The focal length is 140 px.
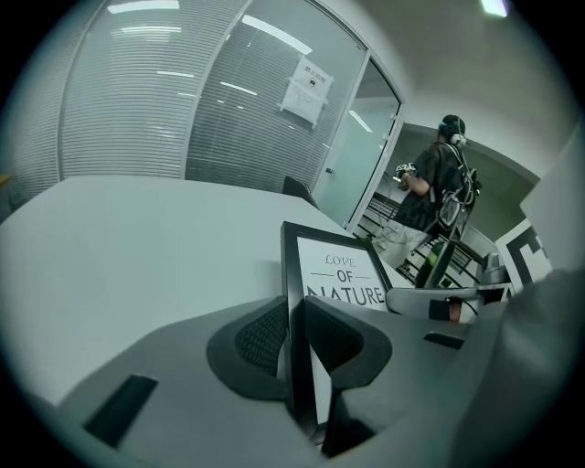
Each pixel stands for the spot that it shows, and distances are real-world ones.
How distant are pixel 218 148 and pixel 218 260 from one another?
954 millimetres

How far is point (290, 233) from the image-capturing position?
14.7 cm

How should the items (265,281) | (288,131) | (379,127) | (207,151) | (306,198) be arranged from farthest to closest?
(379,127) > (288,131) > (207,151) > (306,198) > (265,281)

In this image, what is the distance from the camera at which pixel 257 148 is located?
916 millimetres

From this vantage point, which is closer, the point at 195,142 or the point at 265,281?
the point at 265,281

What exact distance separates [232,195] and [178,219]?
20.7 centimetres

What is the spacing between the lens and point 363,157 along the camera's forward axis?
1.83 meters

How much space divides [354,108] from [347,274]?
283.3 cm

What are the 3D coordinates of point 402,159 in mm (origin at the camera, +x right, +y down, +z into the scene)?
(4060, -2704, 4023)

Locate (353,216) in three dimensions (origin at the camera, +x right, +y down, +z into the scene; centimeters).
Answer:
(93.5, -24.6, 206.9)

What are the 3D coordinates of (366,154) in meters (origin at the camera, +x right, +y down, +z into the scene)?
(1.084, -1.169, 1.778)

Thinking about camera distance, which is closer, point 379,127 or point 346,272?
point 346,272

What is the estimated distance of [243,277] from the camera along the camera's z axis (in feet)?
0.56

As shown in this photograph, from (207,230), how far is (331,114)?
1372mm

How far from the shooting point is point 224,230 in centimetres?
23.9

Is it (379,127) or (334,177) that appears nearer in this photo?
(379,127)

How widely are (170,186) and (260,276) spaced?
38.4 centimetres

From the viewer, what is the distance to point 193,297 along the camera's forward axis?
121 mm

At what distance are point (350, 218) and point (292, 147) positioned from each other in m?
1.48

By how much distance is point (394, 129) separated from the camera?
1408 millimetres

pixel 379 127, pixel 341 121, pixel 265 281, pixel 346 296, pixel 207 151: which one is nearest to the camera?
pixel 346 296

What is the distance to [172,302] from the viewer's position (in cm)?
10.6

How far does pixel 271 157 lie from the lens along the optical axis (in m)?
1.01
